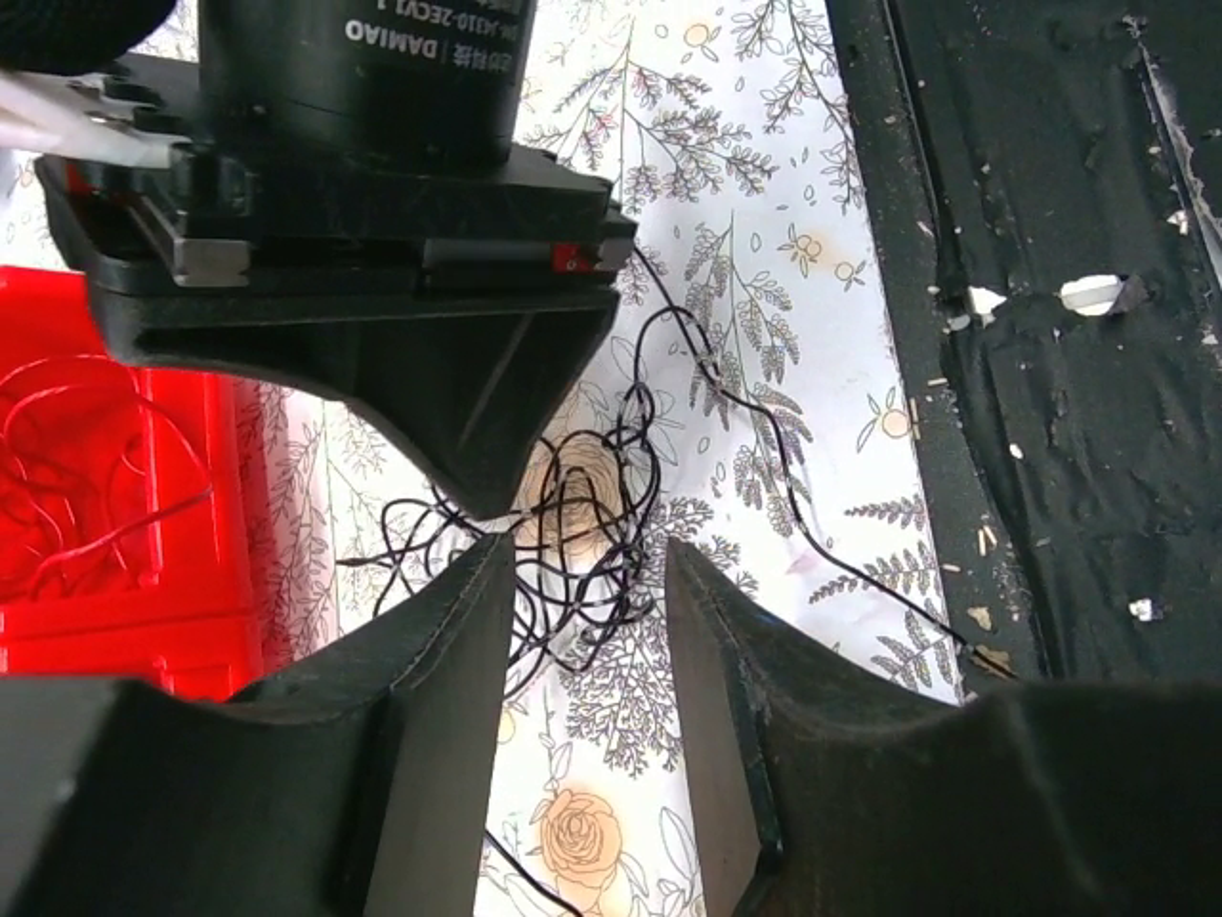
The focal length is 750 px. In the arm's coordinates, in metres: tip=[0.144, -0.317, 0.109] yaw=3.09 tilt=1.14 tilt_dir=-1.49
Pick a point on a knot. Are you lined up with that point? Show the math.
Knot: pixel (583, 501)
Spot straight below the gripper: (677, 589)
Error right in the image ~ -0.031 m
Error up in the image ~ 0.029 m
Image right, in the arm's axes = (cos(yaw), sin(yaw)) = (cos(3.09), sin(3.09)) = (-0.999, 0.052)
Image up, in the arm's axes = (-sin(yaw), cos(yaw)) = (-0.052, -0.999)
Move = error right * image right + error up * image up = -0.031 * (-0.999, 0.052) + 0.029 * (-0.052, -0.999) = (0.029, -0.031) m
Target = tip + move = (0.144, -0.317) + (0.029, -0.031) = (0.173, -0.348) m
Length of the move = sqrt(0.029**2 + (-0.031)**2) = 0.042 m
Lined up (within 0.02 m)? 0.042 >= 0.02, so no
